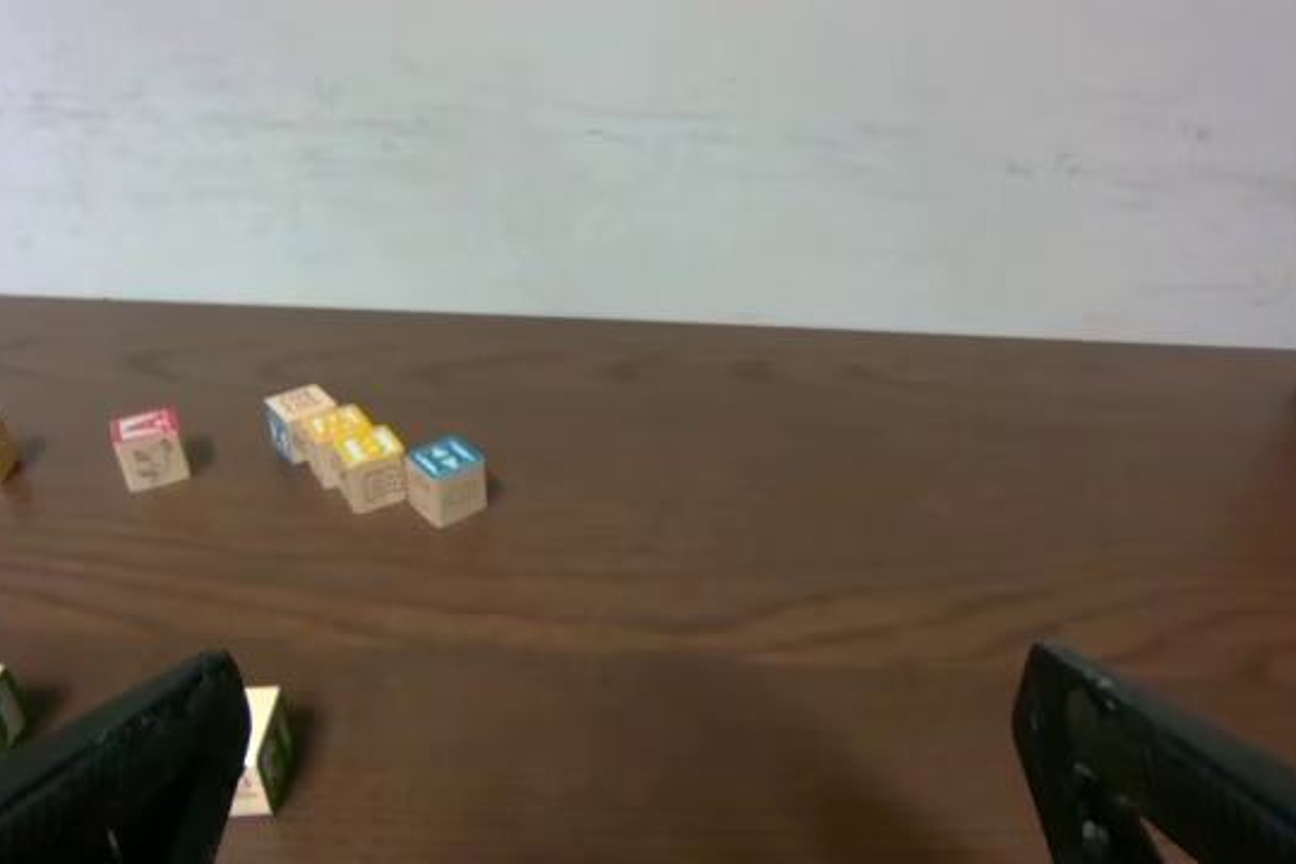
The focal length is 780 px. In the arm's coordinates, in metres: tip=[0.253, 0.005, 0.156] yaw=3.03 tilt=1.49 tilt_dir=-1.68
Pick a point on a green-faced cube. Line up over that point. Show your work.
Green-faced cube: pixel (272, 747)
Going straight down, the gripper lands: below the image
Error right in the image ≈ -0.110 m
Error up in the image ≈ 0.103 m
Image right, in the arm's axes = (cos(yaw), sin(yaw)) = (cos(3.03), sin(3.03)) = (-0.994, 0.111)
Image up, in the arm's axes = (-sin(yaw), cos(yaw)) = (-0.111, -0.994)
Move = error right × image right + error up × image up = -0.110 × (-0.994, 0.111) + 0.103 × (-0.111, -0.994) = (0.098, -0.115) m
Target = tip + move = (0.253, 0.005) + (0.098, -0.115) = (0.351, -0.110) m
Distance to move = √(0.098² + (-0.115)²) = 0.151 m
Lined up before the move (within 0.02 m)? 0.151 ≥ 0.02, so no
